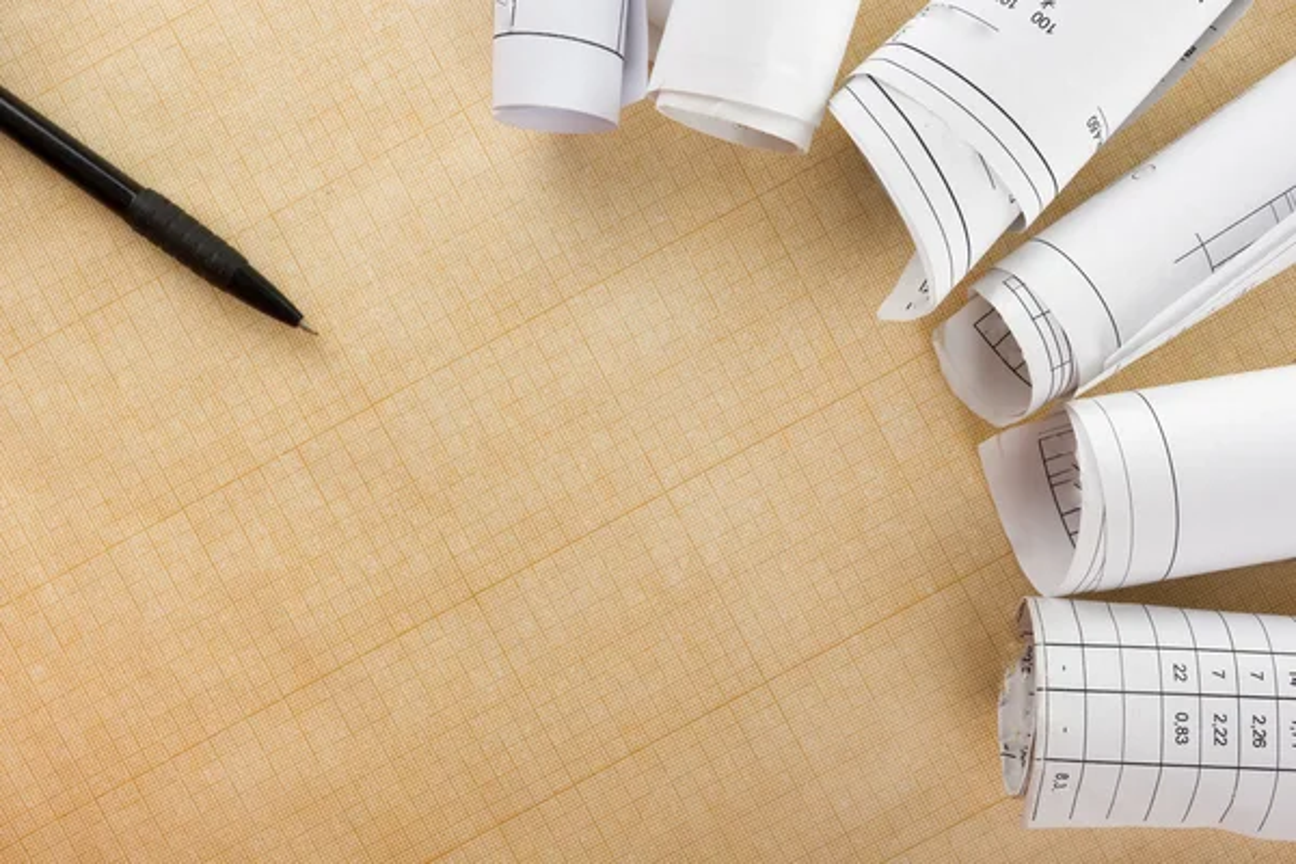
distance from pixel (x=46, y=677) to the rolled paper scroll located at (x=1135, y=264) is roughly 285 mm
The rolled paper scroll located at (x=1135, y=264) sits 406 mm from the camera.
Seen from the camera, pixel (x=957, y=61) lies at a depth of 391 mm.
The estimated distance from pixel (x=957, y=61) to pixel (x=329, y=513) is 187 mm.
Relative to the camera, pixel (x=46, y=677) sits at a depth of 431 mm.
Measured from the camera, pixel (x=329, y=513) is 432 mm away.
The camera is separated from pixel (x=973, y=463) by 434 mm.
